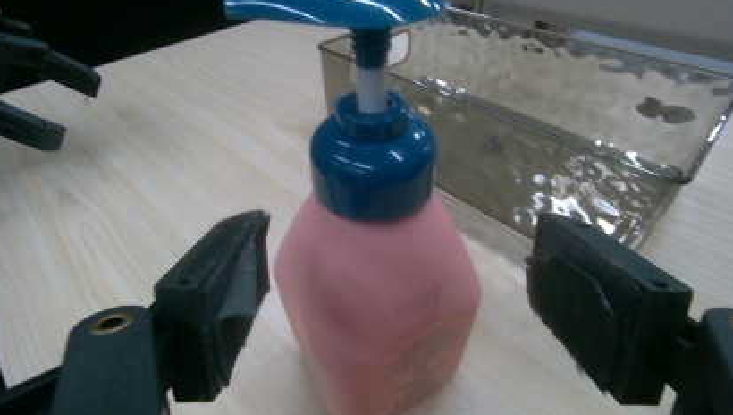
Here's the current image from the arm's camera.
<question>Tell me whether the bottle near (378,297) is closer to the camera than the surface at (270,124). True or false?</question>
<answer>true</answer>
<question>Tell me whether the surface at (478,228) is closer to the camera than the surface at (65,102). True or false?</question>
<answer>true</answer>
<question>Tell me whether the surface at (279,229) is closer to the camera than the surface at (496,117). True or false?</question>
<answer>false</answer>
<question>Tell me whether the surface at (410,374) is closer to the camera than the surface at (13,165). True or false?</question>
<answer>true</answer>
<question>Please give distance of the surface at (270,124) from the bottle near (378,297). Round it.</question>
<answer>29 cm</answer>
<question>If you measured straight from the surface at (410,374) to the surface at (478,228) with a ruler, what would you get? Round it.</question>
<answer>14 cm</answer>
